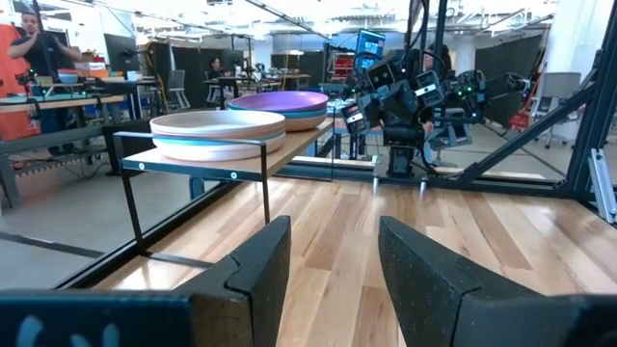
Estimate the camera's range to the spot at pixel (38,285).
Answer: roughly 172.7 cm
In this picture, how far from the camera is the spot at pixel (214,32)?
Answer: roughly 416.8 cm
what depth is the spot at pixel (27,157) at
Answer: roughly 311.8 cm
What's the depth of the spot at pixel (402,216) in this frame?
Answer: roughly 58.3 cm
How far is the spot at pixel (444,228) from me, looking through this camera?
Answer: roughly 53.3 cm
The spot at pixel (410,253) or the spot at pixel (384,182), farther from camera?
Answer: the spot at pixel (384,182)
